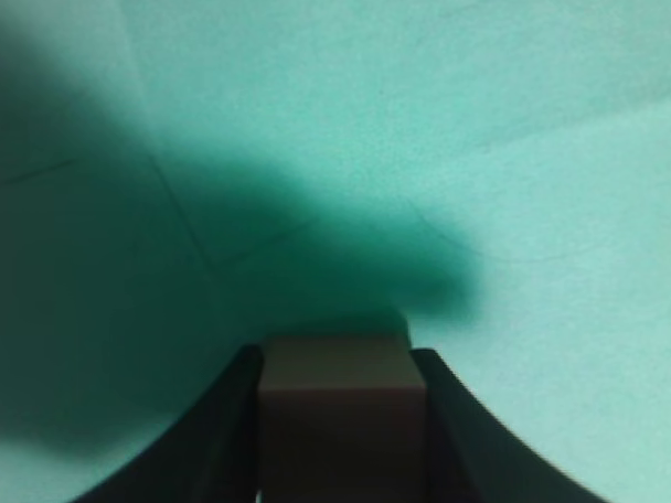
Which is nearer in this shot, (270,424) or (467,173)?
(270,424)

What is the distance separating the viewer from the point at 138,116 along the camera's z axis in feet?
0.372

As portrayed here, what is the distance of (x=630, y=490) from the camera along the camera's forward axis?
5.37 inches

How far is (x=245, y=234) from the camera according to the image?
0.120 meters

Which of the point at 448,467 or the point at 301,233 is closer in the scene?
the point at 448,467

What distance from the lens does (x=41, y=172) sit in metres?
0.114

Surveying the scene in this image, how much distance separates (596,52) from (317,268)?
7.7cm

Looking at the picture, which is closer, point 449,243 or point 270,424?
point 270,424

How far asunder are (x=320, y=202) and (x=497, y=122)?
43mm

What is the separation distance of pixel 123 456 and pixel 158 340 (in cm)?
2.9

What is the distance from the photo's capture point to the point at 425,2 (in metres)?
0.112

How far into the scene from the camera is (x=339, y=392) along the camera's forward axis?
98 millimetres

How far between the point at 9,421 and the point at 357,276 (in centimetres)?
8.4

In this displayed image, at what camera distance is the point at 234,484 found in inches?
3.70

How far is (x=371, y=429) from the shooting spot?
9.9cm

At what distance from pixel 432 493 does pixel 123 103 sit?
0.098 metres

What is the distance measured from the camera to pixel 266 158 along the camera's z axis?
11.7 cm

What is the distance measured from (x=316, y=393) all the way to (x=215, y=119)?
0.197 feet

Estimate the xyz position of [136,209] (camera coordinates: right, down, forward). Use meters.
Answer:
(-0.043, -0.009, 0.117)

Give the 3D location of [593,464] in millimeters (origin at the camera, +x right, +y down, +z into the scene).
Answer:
(63, 52, 135)

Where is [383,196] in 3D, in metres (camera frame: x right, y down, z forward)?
(0.011, -0.012, 0.120)
